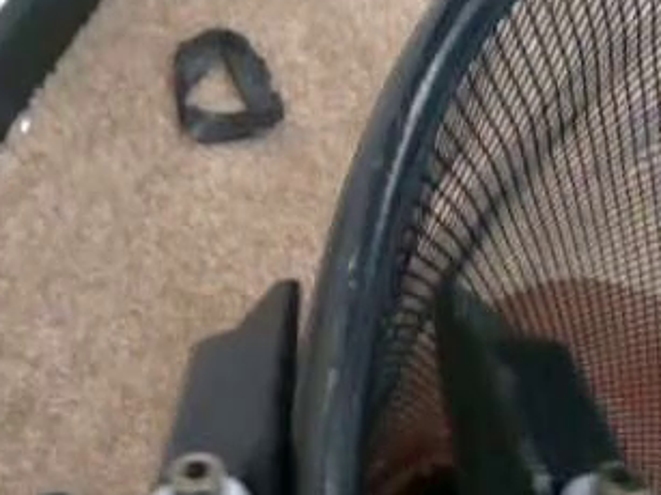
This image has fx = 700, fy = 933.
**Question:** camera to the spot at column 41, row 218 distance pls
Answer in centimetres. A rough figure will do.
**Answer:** 37 centimetres.

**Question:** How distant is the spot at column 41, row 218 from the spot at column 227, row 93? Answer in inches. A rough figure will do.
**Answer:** 5 inches.

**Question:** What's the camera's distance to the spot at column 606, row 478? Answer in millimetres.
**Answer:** 85 millimetres.

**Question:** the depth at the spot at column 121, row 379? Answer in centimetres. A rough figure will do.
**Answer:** 35 centimetres.

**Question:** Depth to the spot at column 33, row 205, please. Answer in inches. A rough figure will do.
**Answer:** 15 inches.

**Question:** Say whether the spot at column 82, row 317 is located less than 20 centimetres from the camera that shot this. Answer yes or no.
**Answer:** No.

